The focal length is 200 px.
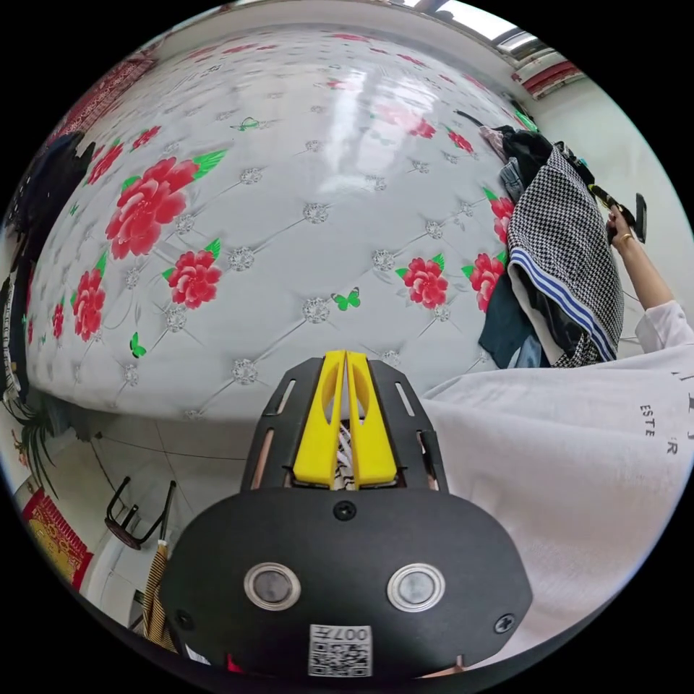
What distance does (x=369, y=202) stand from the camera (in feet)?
1.059

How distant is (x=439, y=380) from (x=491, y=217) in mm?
469

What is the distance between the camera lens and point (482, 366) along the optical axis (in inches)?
15.48

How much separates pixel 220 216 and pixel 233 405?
1.073 feet

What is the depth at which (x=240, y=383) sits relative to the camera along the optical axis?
0.952 feet

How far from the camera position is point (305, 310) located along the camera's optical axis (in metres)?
0.308

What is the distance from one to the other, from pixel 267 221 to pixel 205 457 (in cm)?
42.1

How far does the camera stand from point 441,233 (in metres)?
0.359

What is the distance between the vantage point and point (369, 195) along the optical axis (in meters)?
0.322

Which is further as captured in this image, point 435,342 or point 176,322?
point 435,342

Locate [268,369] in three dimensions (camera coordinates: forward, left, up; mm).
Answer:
(300, 125, -27)

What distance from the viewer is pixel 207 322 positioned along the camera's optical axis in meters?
0.276

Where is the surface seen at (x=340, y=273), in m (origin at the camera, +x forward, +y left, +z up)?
(0.318, 0.015, 0.129)

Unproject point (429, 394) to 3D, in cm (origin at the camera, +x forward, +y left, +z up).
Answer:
(34.7, -14.6, -7.6)

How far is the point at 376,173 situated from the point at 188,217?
38.0 cm

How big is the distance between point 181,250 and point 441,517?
448 millimetres

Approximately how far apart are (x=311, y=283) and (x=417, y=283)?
0.190 metres

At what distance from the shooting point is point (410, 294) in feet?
1.138

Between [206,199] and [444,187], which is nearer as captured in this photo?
[206,199]

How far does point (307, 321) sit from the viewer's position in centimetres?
31.0
